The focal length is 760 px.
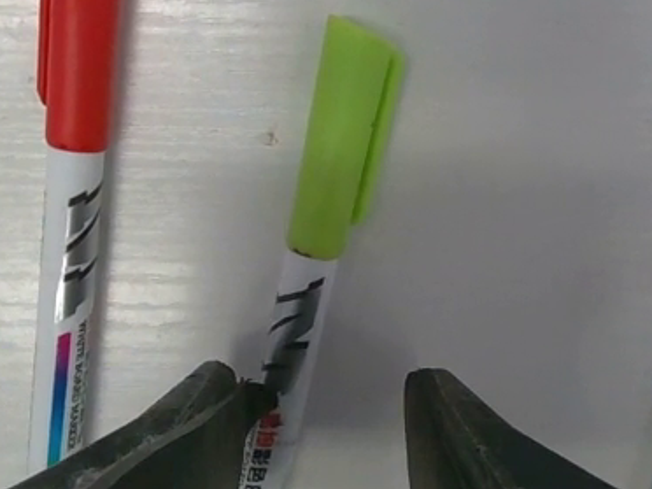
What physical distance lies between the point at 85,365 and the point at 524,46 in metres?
0.10

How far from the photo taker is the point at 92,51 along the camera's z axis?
131 millimetres

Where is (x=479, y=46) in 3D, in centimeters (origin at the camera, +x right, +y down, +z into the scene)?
(2.8, -3.5, 13.7)

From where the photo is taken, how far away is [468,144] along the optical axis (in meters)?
0.14

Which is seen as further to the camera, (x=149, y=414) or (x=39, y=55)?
(x=39, y=55)

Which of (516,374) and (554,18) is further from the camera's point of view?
(516,374)

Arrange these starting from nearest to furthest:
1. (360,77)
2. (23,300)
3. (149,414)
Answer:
(149,414), (360,77), (23,300)

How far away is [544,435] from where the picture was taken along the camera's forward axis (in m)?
0.16

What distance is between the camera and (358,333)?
154 millimetres

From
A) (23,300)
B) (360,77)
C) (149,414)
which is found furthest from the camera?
(23,300)

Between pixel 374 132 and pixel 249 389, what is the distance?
5.7cm

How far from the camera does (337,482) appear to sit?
164 mm

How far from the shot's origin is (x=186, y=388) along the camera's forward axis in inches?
4.94

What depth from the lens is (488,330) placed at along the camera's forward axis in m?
0.15

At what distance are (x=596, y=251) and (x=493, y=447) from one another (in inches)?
2.56

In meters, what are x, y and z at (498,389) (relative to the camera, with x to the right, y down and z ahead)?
(0.036, 0.031, 0.157)

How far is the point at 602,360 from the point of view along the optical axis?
0.507 feet

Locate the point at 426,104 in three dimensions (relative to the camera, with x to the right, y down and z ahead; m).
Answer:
(0.019, -0.025, 0.140)

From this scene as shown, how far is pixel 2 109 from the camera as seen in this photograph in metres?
0.14

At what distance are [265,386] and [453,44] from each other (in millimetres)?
76

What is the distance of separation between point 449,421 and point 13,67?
100 mm

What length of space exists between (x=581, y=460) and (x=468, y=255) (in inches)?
2.14
